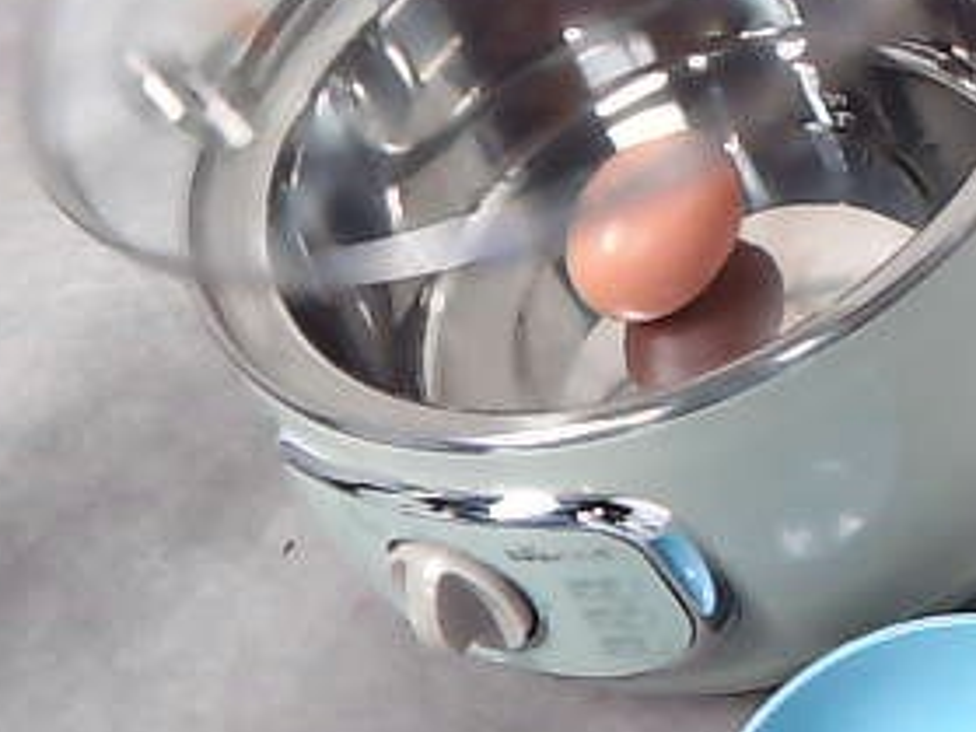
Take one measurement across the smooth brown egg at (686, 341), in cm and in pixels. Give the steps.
True span ≈ 5.1 cm
Opposite edges: (634, 380), (777, 274)
Span in the image = √((777 − 634)² + (380 − 274)²) = 178 px
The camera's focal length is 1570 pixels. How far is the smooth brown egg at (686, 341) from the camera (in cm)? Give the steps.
Distance from the camera = focal length × true span ÷ span in the image = 1570 × 5.1 ÷ 178 = 45.0 cm
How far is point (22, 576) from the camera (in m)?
0.57
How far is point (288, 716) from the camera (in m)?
0.49
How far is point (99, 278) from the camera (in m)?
0.65
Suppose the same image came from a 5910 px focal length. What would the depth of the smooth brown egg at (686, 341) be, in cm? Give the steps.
Distance from the camera = focal length × true span ÷ span in the image = 5910 × 5.1 ÷ 178 = 169.3 cm
